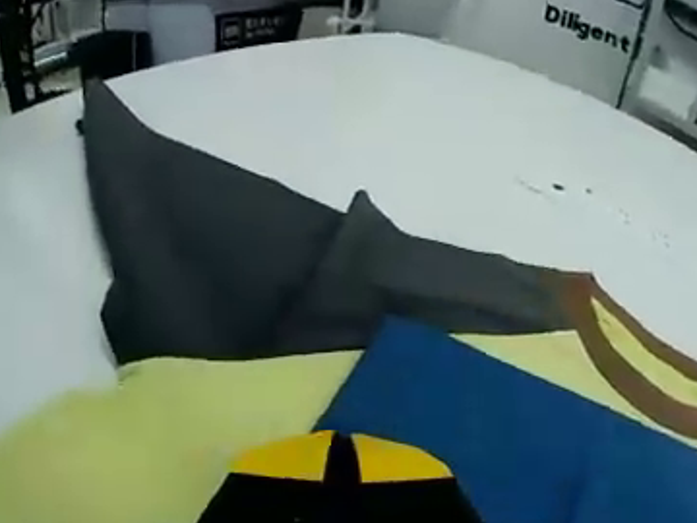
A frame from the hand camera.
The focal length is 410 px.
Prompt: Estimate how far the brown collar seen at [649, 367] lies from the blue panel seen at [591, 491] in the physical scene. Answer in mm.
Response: 83 mm

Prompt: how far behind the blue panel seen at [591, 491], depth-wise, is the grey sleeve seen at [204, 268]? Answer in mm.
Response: 63 mm

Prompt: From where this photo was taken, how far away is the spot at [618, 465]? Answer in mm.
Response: 112 mm

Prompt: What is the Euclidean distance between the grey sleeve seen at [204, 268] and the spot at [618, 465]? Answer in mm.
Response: 186 mm

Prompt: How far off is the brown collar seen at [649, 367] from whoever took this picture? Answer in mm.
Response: 154 mm

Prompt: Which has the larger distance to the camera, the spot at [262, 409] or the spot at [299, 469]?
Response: the spot at [262, 409]

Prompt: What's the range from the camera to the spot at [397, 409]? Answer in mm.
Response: 127 mm

